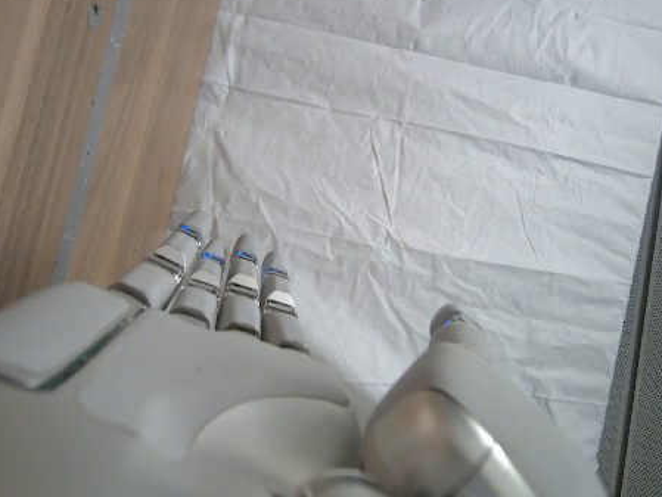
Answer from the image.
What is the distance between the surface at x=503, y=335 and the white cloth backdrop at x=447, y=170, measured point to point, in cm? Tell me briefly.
Close to 28.5 centimetres.
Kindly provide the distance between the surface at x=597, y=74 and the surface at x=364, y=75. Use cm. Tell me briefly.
About 42.8 centimetres, straight-line.
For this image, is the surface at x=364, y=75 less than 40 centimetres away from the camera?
no
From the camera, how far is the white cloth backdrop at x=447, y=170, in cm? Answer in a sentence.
It's roughly 58.6 centimetres from the lens.
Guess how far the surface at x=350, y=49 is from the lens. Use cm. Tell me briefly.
About 55.4 centimetres.
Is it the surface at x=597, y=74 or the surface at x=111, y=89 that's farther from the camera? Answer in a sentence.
The surface at x=597, y=74 is further.
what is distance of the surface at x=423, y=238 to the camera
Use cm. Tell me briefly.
Looks like 56.7 centimetres.
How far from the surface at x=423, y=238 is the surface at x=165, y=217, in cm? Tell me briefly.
Roughly 41.1 centimetres in a straight line.
